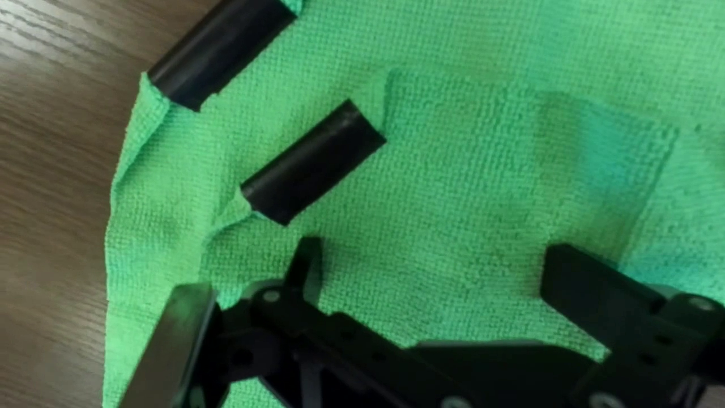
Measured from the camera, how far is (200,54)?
144 millimetres

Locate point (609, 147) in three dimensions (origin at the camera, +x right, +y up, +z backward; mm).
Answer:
(84, 20, -142)

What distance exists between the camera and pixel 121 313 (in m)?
0.174

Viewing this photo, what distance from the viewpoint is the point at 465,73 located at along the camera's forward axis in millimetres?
145

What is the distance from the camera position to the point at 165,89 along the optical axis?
14.7 cm

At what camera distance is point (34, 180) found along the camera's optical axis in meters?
0.171

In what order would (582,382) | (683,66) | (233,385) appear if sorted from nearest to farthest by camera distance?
(582,382)
(683,66)
(233,385)

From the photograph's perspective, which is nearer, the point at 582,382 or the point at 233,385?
the point at 582,382

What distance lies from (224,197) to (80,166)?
6.4 centimetres

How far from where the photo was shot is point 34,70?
16.0cm

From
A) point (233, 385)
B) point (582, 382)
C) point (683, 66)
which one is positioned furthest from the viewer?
point (233, 385)

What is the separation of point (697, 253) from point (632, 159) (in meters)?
0.041

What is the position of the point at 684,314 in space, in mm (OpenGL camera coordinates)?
(85, -29, -110)

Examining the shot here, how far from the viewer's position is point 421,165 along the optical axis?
15.1 cm

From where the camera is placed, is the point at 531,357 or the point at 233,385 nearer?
the point at 531,357

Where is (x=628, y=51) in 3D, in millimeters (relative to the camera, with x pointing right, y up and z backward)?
(89, 52, -141)

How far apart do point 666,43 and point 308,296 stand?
14.3 cm

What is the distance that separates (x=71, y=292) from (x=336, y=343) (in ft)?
0.517

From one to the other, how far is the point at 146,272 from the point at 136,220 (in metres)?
0.023

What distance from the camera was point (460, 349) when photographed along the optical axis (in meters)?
0.094

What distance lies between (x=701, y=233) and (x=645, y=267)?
2.0cm

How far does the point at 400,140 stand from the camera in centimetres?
15.0
